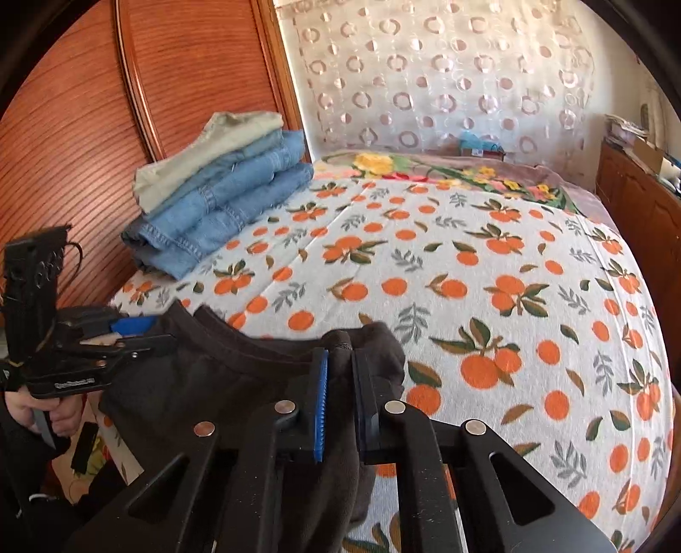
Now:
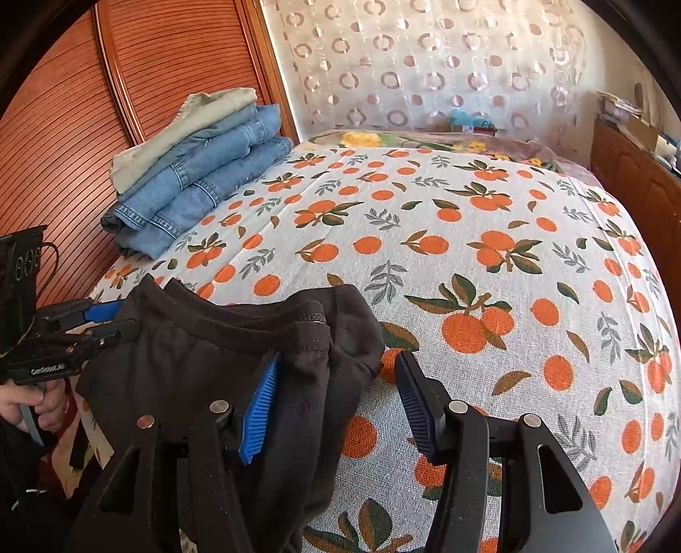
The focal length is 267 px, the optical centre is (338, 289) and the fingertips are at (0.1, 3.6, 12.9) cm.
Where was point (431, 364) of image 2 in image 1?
[452, 398]
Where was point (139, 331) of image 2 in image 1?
[174, 349]
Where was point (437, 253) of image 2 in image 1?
[457, 297]
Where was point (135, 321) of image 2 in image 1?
[174, 337]
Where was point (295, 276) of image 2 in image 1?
[327, 313]
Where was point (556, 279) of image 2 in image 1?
[560, 321]
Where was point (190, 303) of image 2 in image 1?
[225, 333]
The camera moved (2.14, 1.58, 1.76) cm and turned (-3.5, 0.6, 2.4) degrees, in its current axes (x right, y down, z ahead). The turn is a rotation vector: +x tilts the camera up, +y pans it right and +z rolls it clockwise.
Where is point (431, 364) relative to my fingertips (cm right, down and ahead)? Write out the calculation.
Match in image 1: (452, 398)
Lens distortion: too large to triangulate
Estimated depth ≈ 12.7 cm
Right of the camera ≈ 4.8 cm
Down from the camera ≈ 3.8 cm
From the fingertips = (right, down, depth) − fingertips = (4.8, 3.8, 12.7) − (0.1, 3.6, 12.9) = (4.7, 0.2, -0.2) cm
Between the fingers? maybe
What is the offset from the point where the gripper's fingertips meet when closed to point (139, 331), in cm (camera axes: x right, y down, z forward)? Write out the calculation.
Match in image 1: (174, 349)
Lens distortion: too large to triangulate
Estimated depth ≈ 15.8 cm
Right of the camera ≈ -15.0 cm
Down from the camera ≈ 3.1 cm
From the fingertips = (right, down, depth) − fingertips = (-15.0, 3.1, 15.8) − (0.1, 3.6, 12.9) = (-15.1, -0.5, 2.9) cm
Between the fingers? no
